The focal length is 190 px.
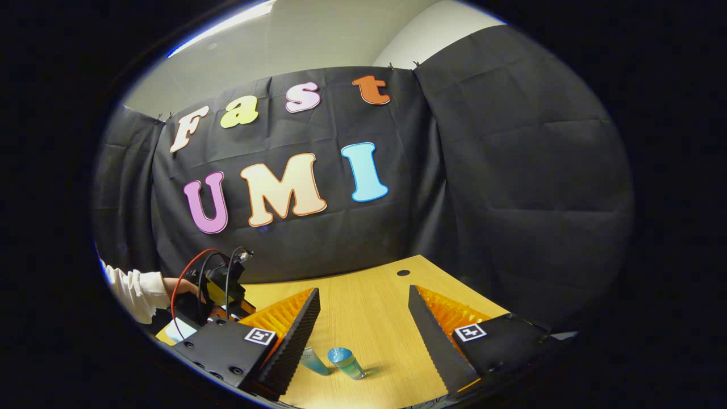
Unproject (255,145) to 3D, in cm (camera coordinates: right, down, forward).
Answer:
(-53.9, -36.1, 74.8)

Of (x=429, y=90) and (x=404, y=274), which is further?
(x=429, y=90)

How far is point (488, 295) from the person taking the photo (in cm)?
72.9

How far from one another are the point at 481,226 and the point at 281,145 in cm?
109.4

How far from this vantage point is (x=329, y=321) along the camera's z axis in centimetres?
47.3

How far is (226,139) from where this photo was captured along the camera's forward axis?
2.318 feet

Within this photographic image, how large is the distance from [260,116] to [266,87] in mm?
273

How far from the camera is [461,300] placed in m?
0.44

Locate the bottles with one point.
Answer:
(345,362)

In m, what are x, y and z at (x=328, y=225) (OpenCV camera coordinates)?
(-0.156, 0.081, 0.794)

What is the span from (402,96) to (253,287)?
5.017 ft

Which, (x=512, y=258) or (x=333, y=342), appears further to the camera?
(x=512, y=258)

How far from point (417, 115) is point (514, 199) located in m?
0.77

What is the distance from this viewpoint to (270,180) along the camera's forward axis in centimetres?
75.6

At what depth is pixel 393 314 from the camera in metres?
0.47

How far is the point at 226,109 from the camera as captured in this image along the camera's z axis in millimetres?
711

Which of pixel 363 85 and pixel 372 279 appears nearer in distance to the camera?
pixel 372 279

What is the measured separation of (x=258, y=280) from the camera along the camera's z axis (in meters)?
0.76
